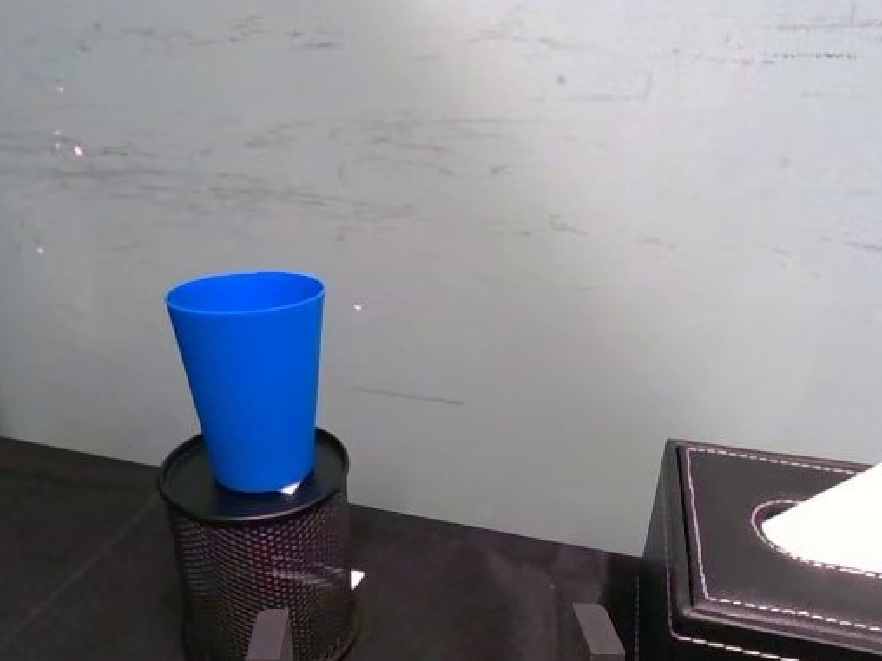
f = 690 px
Planning a pinch grasp on the blue cup: how wide is it (cm)? A rough figure will do. -> roughly 5 centimeters
how far away is the blue cup from the camera in this shot
I need it in cm. A rough figure will do. -> Looks like 25 centimeters.
Give me the longest visible dimension of the blue cup. I need it in cm. A rough figure will do. -> It measures roughly 10 centimeters.
